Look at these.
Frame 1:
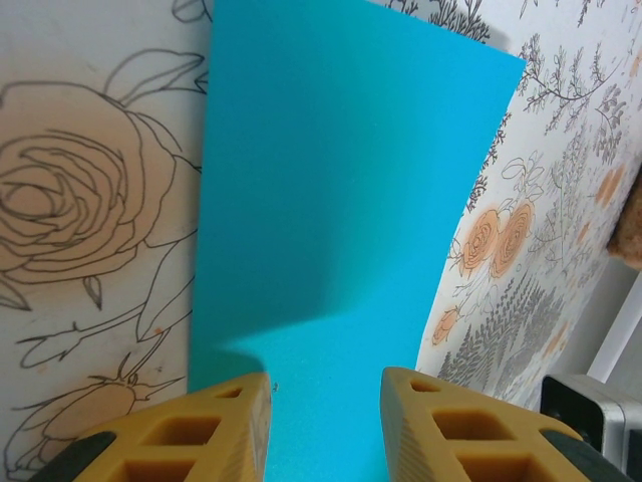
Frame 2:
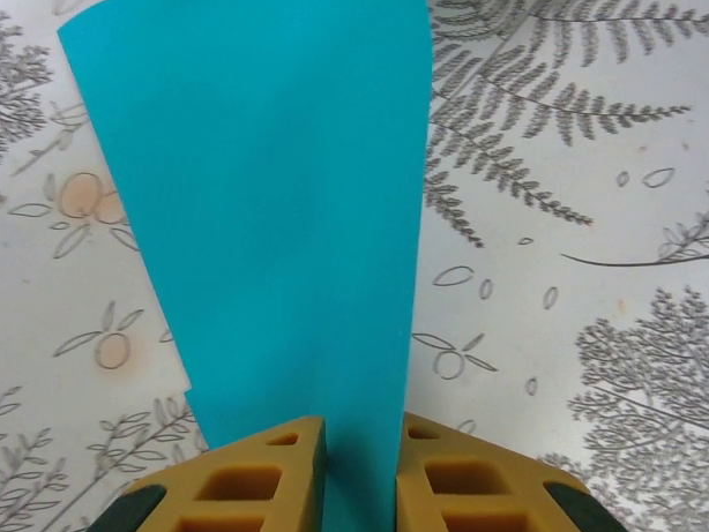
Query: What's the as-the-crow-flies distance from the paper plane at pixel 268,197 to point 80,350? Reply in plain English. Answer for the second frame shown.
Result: As the crow flies, the paper plane at pixel 268,197 to point 80,350 is 5.8 cm.
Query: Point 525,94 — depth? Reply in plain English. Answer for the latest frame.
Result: Measured from the camera, point 525,94 is 12.3 cm away.
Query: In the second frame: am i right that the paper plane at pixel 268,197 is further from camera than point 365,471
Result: yep
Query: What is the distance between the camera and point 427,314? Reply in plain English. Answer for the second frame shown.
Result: From the lens, point 427,314 is about 10.9 cm away.
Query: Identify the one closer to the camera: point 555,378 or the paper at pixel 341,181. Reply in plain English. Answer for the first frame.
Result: Weighing point 555,378 against the paper at pixel 341,181 for camera distance, the nearer is the paper at pixel 341,181.
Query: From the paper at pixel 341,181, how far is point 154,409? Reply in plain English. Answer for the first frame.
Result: The distance of the paper at pixel 341,181 from point 154,409 is about 5.7 cm.
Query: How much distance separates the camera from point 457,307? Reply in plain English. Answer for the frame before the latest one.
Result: The depth at point 457,307 is 17.1 cm.
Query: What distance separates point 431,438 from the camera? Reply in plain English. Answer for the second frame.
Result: The depth at point 431,438 is 7.8 cm.
